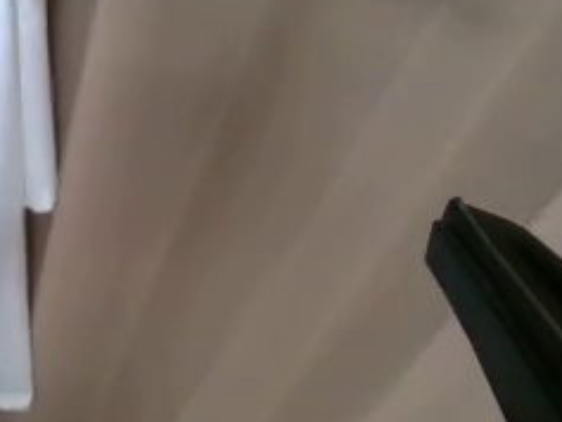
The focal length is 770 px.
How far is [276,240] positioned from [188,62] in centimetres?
19.7

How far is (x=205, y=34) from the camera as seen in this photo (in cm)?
62.4

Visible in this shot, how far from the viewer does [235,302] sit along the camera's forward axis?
82.8 cm

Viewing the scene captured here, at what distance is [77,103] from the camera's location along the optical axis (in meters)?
0.699

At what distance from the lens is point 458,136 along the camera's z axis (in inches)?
24.56

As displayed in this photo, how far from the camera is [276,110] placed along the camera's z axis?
2.136 feet

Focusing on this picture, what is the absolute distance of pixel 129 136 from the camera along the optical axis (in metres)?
0.716

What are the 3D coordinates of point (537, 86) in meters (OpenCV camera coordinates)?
(0.168, -0.084, 0.582)

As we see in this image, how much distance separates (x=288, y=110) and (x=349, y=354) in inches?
11.56

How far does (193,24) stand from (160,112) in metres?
0.097

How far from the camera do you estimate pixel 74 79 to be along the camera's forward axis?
68.1cm

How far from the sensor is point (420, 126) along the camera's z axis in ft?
2.054

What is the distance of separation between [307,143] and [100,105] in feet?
0.627

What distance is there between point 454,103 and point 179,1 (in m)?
0.219

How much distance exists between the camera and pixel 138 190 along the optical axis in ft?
2.496

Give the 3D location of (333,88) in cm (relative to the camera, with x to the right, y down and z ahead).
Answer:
(3.6, -9.4, 62.6)

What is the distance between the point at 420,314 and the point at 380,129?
20.1cm

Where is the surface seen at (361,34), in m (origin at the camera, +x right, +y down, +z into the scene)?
(0.054, -0.127, 0.591)
